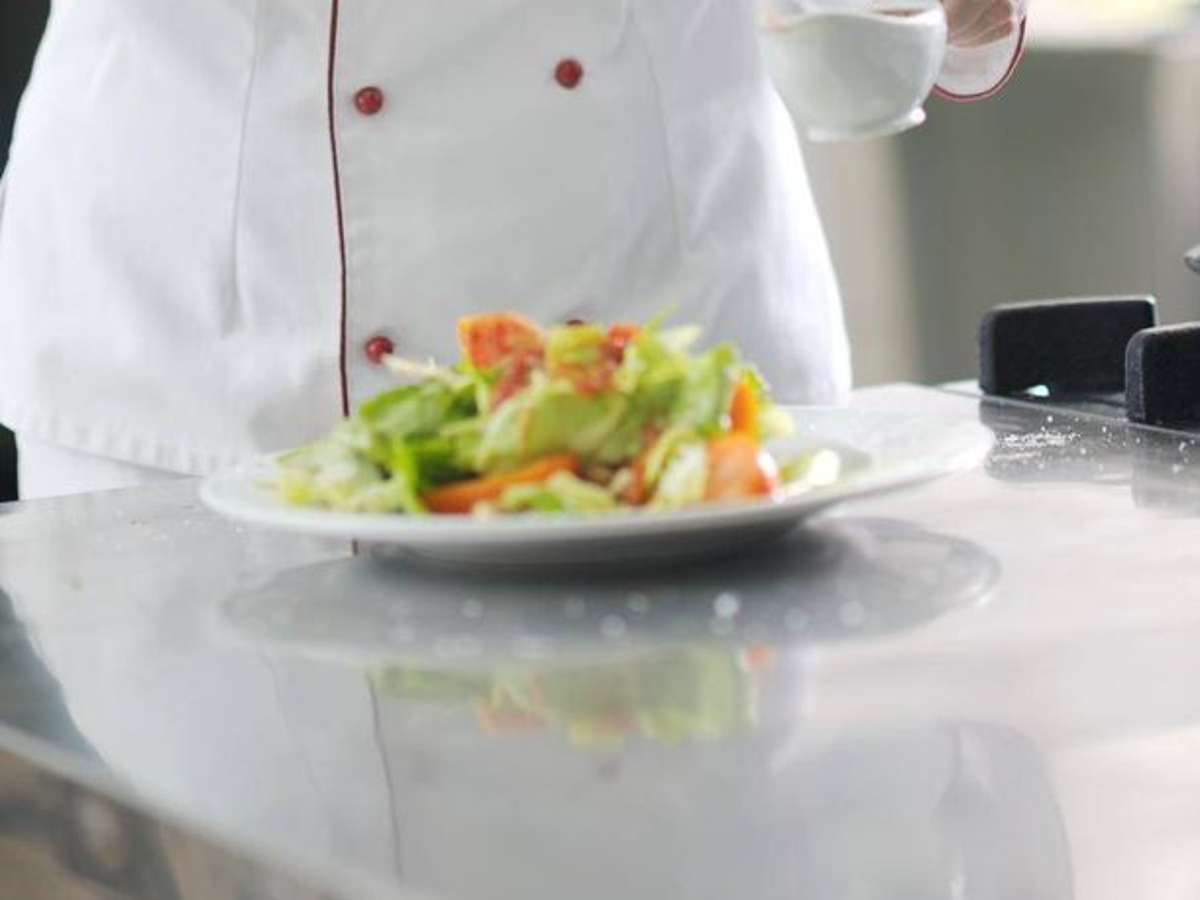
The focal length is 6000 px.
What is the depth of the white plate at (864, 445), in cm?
255.5
